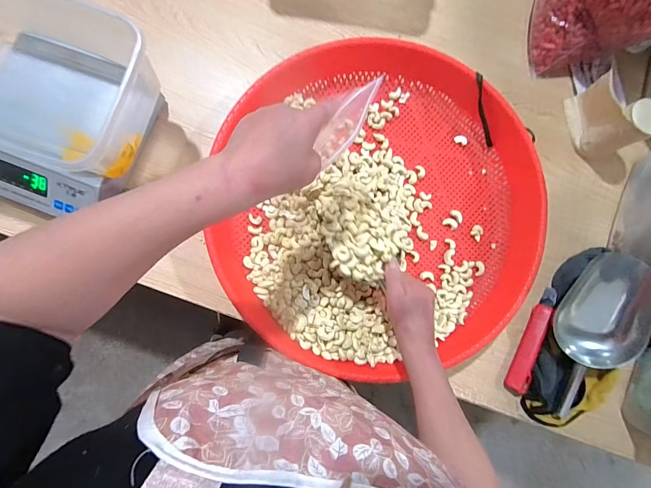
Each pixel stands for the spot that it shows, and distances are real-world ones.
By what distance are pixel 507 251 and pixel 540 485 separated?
1219mm

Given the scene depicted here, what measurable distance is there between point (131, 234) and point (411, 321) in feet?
1.03

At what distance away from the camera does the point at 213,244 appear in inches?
17.96

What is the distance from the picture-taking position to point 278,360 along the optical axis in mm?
420

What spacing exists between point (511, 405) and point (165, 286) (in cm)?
58.9

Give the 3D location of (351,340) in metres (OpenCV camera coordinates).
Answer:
(0.038, 0.141, 0.474)

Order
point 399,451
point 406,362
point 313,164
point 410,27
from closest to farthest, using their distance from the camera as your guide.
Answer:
1. point 399,451
2. point 313,164
3. point 406,362
4. point 410,27

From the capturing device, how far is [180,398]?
20.6 centimetres

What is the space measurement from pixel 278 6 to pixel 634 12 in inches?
21.09

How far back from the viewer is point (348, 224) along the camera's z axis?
0.44 metres

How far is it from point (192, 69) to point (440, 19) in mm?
441

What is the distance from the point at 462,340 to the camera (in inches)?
19.03

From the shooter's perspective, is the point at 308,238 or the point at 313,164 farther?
the point at 308,238

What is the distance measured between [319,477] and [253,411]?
2.18 inches

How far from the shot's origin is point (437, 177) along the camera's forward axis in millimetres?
550

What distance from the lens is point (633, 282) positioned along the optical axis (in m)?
0.46

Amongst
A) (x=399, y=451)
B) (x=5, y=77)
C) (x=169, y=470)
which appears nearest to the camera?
(x=169, y=470)

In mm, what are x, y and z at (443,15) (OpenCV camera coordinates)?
(210, -408, 581)

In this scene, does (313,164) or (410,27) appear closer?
(313,164)

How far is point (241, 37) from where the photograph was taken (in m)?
0.55

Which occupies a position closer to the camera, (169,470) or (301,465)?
(169,470)

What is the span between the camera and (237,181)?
0.827 feet

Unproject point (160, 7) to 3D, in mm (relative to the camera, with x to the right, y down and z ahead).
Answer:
(-269, -388, 533)
